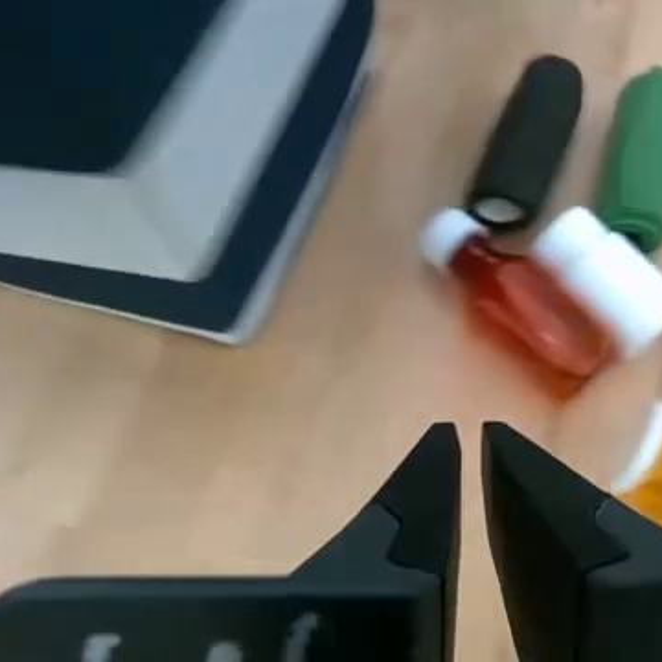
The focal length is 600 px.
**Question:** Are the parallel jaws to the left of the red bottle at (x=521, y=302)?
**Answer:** yes

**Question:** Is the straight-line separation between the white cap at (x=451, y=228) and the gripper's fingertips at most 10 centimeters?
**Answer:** no

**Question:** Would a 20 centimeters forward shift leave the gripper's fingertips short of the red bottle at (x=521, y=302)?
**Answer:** no

